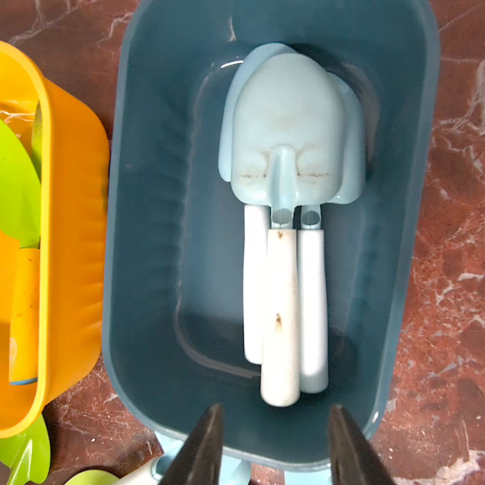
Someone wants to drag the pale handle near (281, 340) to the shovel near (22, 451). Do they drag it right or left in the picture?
left
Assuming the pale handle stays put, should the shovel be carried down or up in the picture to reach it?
up
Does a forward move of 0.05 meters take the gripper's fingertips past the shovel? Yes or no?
no
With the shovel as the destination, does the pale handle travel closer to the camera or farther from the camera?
farther
